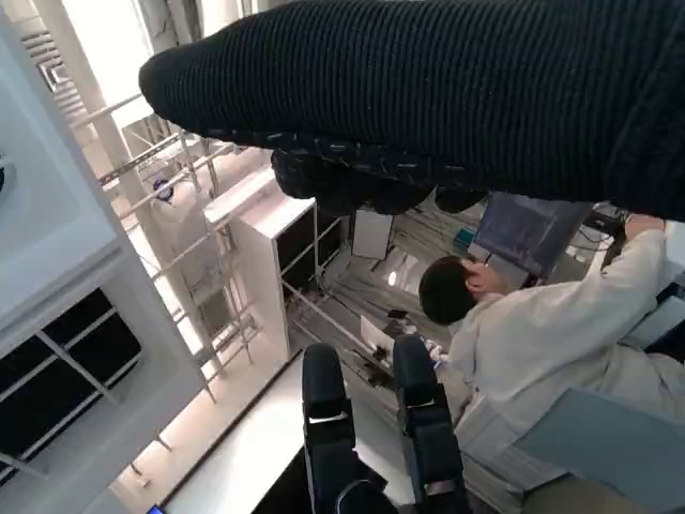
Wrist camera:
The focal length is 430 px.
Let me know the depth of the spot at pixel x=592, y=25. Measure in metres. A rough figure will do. 0.05m
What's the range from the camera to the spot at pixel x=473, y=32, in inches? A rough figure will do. 2in
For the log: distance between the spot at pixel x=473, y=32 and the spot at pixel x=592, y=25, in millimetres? 14mm
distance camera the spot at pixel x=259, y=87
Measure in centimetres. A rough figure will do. 7cm
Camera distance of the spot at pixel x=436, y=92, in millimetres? 60mm
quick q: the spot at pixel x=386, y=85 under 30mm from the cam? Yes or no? no
